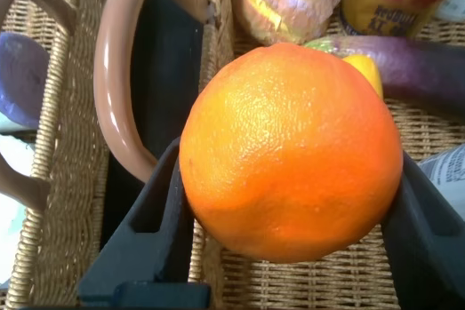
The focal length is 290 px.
which nearer the round orange near (290, 154) vs the purple eggplant near (450, 74) = round orange
breadth of the round orange near (290, 154) (inches) = 3
